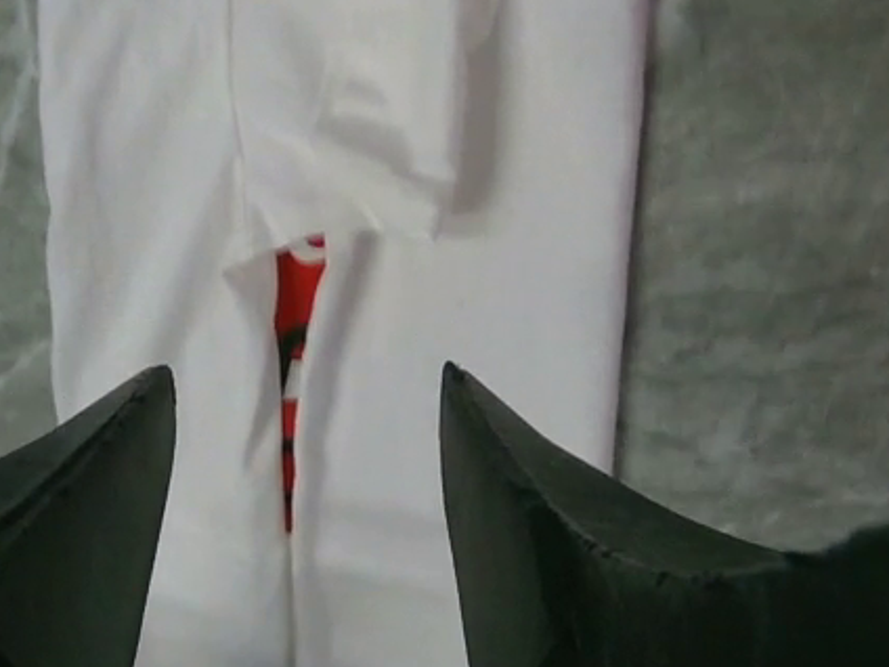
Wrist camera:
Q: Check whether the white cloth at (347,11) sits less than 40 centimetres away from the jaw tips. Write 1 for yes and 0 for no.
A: 1
